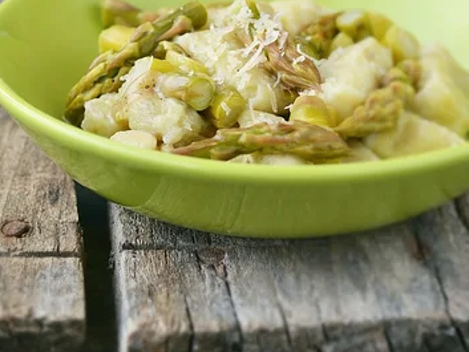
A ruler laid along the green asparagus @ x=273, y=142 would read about 0.058 m.
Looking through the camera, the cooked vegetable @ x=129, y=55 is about 0.613 m away.
